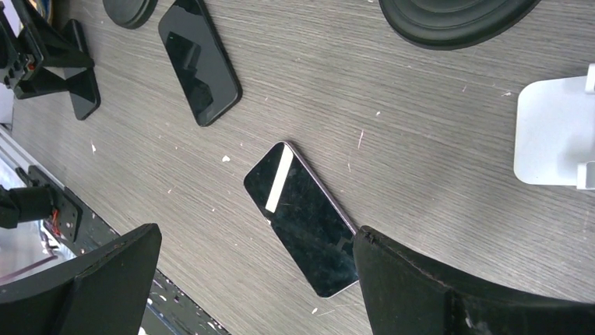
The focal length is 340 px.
[request] Suppose a toy car drives from the small white stand seen at 554,136 straight to the photo's right side. Does it have to cross the middle of the photo? Format: JSON
[reply] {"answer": "no"}
[request] To get farther from the phone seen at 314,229, which way should the gripper slide sideways in the camera's view, left or right? Format: JSON
[reply] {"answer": "left"}
